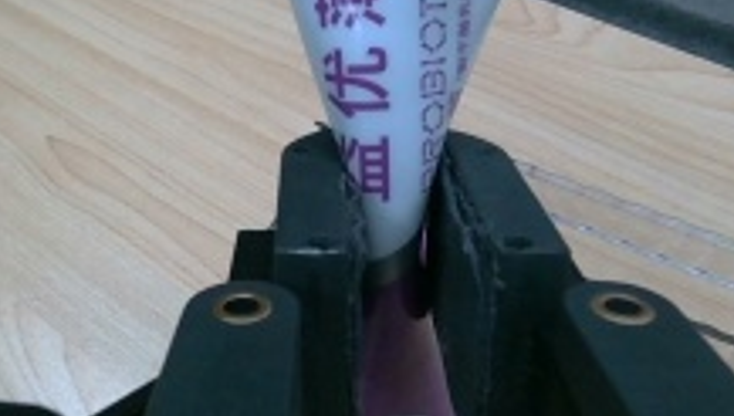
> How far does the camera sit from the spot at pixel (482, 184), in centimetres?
8.9 centimetres
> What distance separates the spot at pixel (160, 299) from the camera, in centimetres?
23.7 centimetres
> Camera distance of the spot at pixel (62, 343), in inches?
9.0 inches
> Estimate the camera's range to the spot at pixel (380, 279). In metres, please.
0.095 metres
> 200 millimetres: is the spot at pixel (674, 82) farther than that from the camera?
yes
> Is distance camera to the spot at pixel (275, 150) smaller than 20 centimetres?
no
